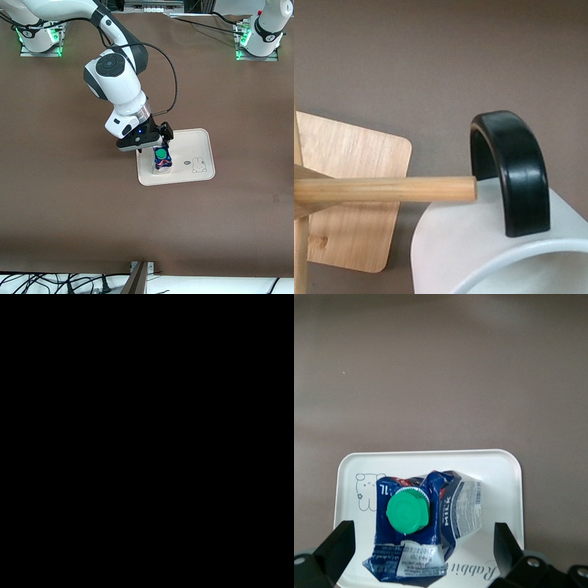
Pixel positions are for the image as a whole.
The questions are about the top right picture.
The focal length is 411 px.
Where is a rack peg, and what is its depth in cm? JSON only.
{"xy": [385, 190], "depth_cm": 16.3}
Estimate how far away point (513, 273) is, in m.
0.234
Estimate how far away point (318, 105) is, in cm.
46.6
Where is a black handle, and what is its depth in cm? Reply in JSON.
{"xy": [517, 175], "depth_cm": 13.6}
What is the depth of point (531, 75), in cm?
51.6
